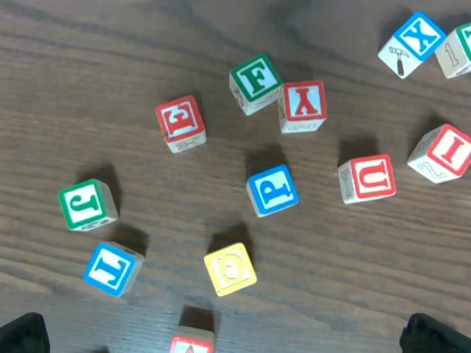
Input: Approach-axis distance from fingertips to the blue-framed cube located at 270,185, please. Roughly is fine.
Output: 0.17m
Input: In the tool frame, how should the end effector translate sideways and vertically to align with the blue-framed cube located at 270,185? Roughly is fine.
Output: 0.04m right, 0.03m down
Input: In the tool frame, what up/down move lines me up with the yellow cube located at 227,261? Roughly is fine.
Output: 0.08m down
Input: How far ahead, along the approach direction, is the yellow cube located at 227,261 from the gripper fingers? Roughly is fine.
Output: 0.15m
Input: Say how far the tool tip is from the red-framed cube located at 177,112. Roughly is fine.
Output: 0.21m
